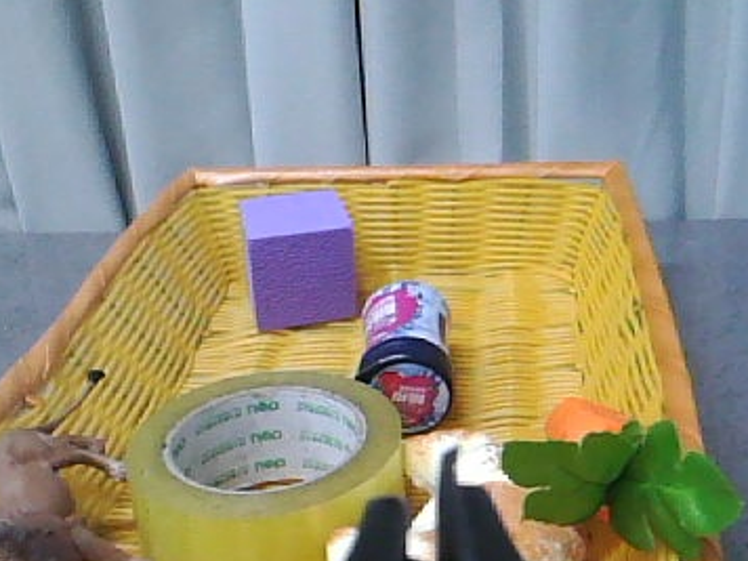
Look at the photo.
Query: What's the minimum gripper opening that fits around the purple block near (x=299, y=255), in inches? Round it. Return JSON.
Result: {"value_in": 2}
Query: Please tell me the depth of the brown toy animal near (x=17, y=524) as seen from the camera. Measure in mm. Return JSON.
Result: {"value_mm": 378}
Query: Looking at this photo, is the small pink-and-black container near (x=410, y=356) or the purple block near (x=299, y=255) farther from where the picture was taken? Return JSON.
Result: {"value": "purple block"}
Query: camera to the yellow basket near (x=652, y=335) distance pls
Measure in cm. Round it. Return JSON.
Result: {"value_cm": 46}
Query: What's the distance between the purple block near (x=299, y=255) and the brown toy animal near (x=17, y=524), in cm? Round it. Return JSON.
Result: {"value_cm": 24}
